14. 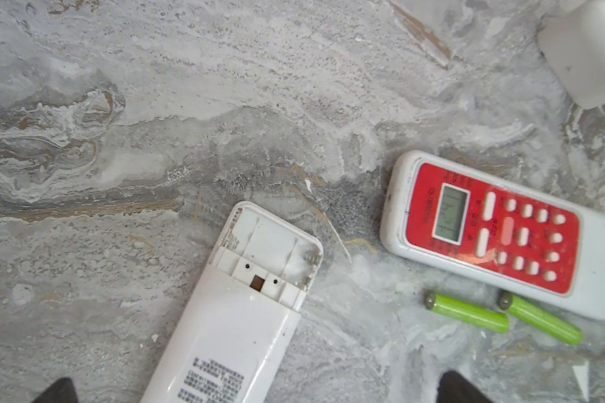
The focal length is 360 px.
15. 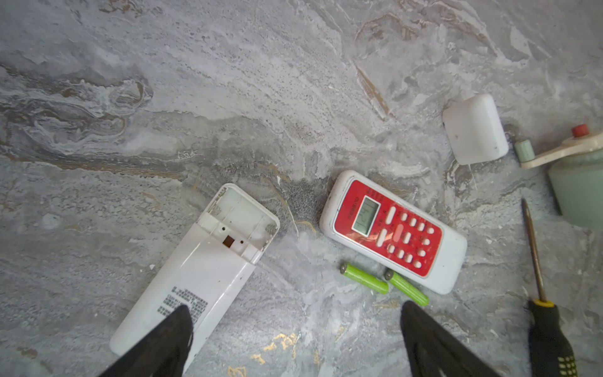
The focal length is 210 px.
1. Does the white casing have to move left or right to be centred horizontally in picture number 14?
left
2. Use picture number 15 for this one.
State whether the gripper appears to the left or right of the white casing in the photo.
left
